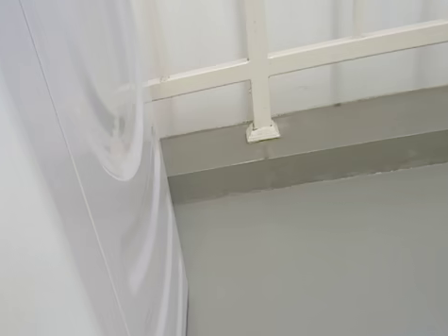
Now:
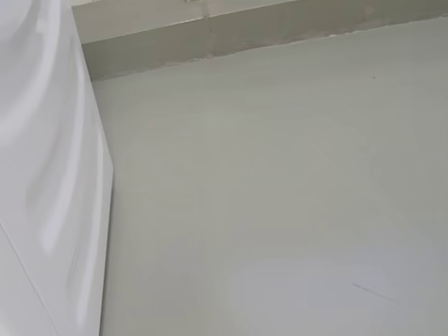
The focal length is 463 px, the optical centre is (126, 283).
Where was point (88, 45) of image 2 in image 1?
[171, 178]
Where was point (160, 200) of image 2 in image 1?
[229, 315]
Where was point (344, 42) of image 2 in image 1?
[390, 179]
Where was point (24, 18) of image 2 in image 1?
[142, 190]
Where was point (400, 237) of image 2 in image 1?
out of view
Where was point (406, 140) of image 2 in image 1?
out of view
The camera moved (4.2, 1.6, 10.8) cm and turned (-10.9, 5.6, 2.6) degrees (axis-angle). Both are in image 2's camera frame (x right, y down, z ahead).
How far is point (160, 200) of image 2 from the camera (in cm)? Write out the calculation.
Same point in image 1: (229, 315)
Lens distortion: small
Without the rotation = (229, 315) rotated by (10.9, -5.6, -2.6) degrees = (182, 223)
Shift in y = 223 - 200 = 23 px
Pixels from centre = 223 - 283 = -60 px
Depth = (focal length * move down - pixels from centre * move ahead) / shift = (463 * 1.6 - (-60) * 10.8) / 23 = (740.8 - (-648)) / 23 = 1388.8 / 23 = 60.4 cm
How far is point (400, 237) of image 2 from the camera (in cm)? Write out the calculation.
Same point in image 1: out of view, so can't triangulate
Depth ≈ 48.1 cm
